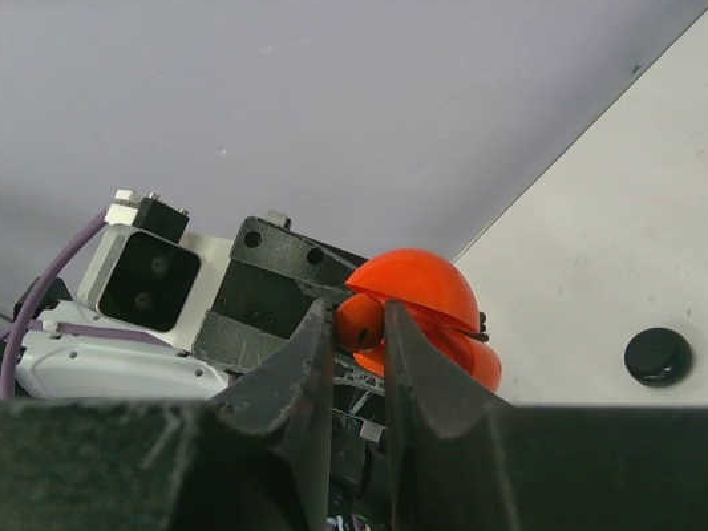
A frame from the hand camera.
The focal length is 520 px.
<question>Checking: how far is the spot at pixel [262, 359] from my camera right now? A rough figure will do.</question>
<answer>approx. 22 cm</answer>
<question>From where the camera is, is the spot at pixel [391, 78] the more distant one compared to the spot at pixel [32, 379]? Answer yes or no.</question>
<answer>yes</answer>
<question>I want to know how far the spot at pixel [392, 296] is from the camera. A rough figure will do.</question>
<answer>approx. 15 cm</answer>
<question>35 cm: is the spot at pixel [77, 109] farther than that from the camera? Answer yes or no.</question>
<answer>yes</answer>
<question>How much distance lies between the spot at pixel [391, 78] and the spot at pixel [32, 379], point to point? A rough figure will do.</question>
<answer>approx. 51 cm</answer>
<question>Depth reading at the spot at pixel [141, 286]? A rough figure will do.</question>
<answer>approx. 24 cm</answer>
<question>Compute the depth of the spot at pixel [492, 222] in camera coordinates. A rough figure will do.</question>
<answer>approx. 69 cm</answer>
